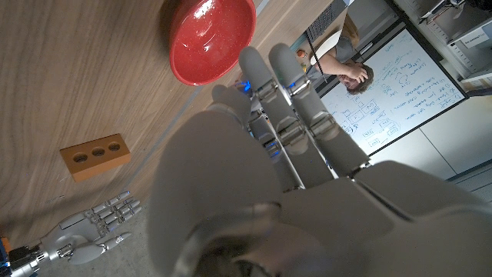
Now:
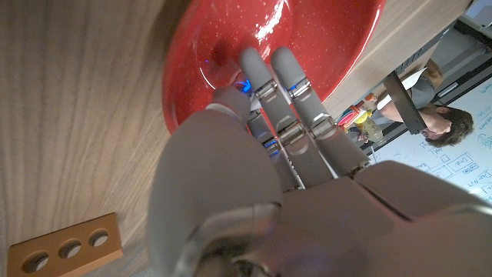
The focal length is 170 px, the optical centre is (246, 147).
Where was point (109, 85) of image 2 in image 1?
[134, 43]
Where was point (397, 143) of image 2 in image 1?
[330, 94]
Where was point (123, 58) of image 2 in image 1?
[142, 29]
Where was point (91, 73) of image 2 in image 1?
[128, 37]
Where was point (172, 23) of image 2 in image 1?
[164, 13]
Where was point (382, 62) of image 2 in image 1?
[290, 28]
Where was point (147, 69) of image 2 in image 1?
[151, 34]
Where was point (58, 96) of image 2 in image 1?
[113, 48]
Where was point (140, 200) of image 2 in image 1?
[135, 125]
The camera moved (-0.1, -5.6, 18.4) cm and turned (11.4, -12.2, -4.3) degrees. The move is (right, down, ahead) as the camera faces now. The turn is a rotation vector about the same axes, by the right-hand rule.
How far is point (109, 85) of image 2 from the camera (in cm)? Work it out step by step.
Match in image 1: (134, 43)
Lens distortion: small, but non-square pixels can throw off triangulation
Depth by eye: about 11.9 cm
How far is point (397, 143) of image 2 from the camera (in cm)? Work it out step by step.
Match in image 1: (330, 94)
Lens distortion: small, but non-square pixels can throw off triangulation
Depth by eye: about 152.0 cm
